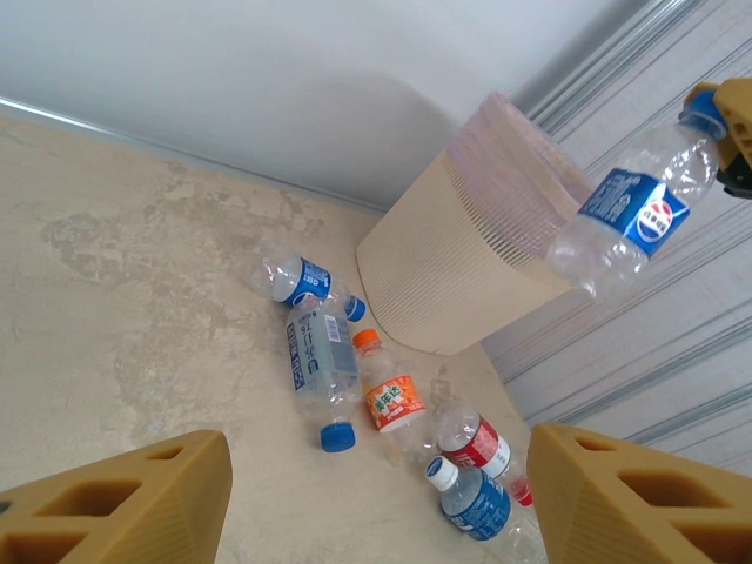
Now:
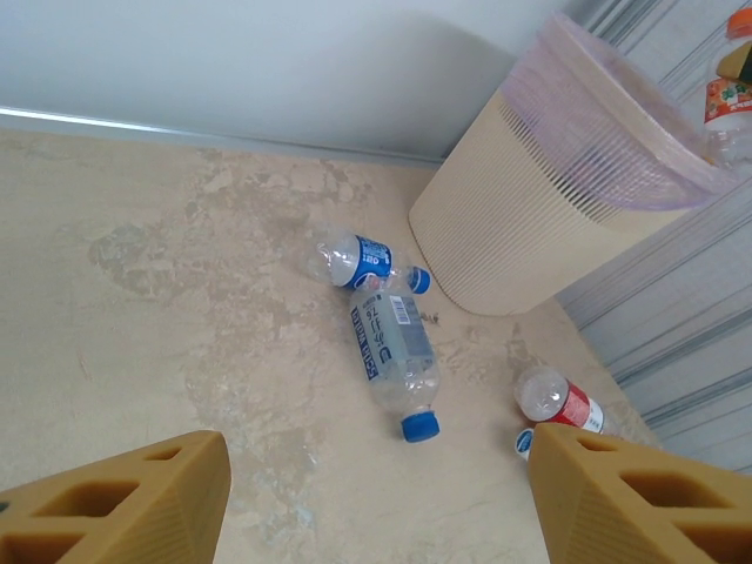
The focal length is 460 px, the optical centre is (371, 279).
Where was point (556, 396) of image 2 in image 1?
[467, 428]
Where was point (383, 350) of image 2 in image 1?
[312, 362]
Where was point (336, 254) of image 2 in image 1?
[279, 271]
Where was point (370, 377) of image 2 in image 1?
[297, 387]
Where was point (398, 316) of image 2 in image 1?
[330, 333]
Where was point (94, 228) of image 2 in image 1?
[52, 210]
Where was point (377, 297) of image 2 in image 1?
[313, 314]
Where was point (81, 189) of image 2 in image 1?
[46, 175]
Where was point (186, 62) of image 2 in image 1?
[168, 84]
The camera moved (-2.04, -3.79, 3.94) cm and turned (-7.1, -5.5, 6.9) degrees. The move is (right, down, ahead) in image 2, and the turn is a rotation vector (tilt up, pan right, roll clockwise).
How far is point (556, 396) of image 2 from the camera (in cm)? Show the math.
In image 1: (467, 428)
Lens distortion: small
With the camera's turn undone = (467, 428) rotated by (7.1, 5.5, -6.9) degrees = (524, 355)
Shift in y = 355 - 396 = -41 px
Pixels from centre = 355 - 279 = 76 px
Depth = (focal length * move down - pixels from centre * move ahead) / shift = (460 * (-3.79) - 76 * 3.94) / (-41) = (-1743.4 - 299.44) / (-41) = -2042.84 / (-41) = 49.8 cm
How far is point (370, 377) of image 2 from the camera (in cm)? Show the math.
In image 1: (297, 387)
Lens distortion: small
With the camera's turn undone = (297, 387) rotated by (7.1, 5.5, -6.9) degrees = (352, 333)
Shift in y = 333 - 377 = -44 px
Pixels from centre = 333 - 279 = 54 px
Depth = (focal length * move down - pixels from centre * move ahead) / shift = (460 * (-3.79) - 54 * 3.94) / (-44) = (-1743.4 - 212.76) / (-44) = -1956.16 / (-44) = 44.5 cm
